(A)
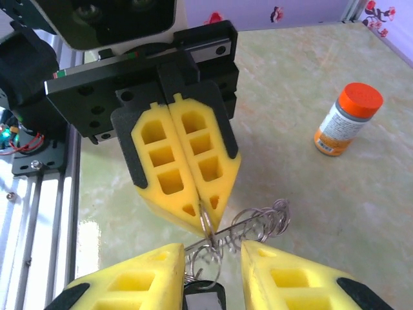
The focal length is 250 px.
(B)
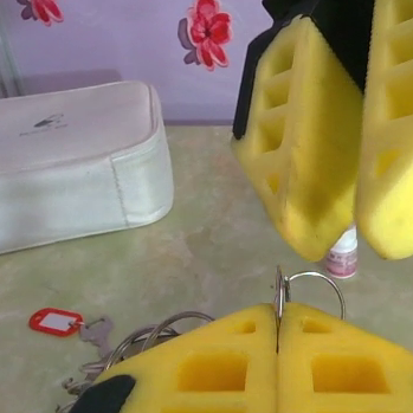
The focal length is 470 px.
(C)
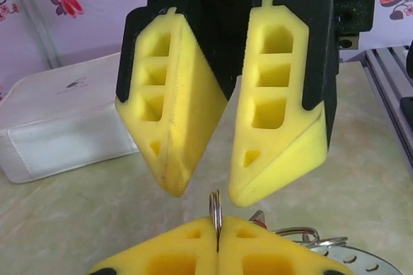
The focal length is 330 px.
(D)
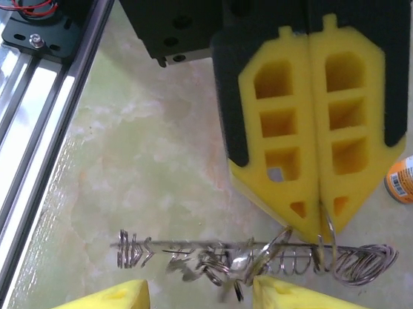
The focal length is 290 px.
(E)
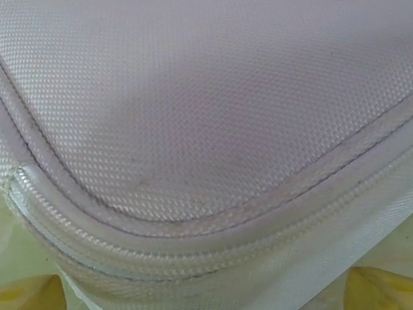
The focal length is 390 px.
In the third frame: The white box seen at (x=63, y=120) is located 42.2cm from the end effector's fingertips.
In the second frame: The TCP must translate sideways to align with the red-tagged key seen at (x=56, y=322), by 18.4cm left.
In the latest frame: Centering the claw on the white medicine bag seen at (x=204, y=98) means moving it 0.0cm right and 3.9cm up.
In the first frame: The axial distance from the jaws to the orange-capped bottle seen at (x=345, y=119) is 26.2cm.
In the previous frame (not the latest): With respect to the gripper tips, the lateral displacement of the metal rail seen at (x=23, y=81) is 17.5cm left.
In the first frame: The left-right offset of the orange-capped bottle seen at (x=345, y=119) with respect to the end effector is 18.6cm right.
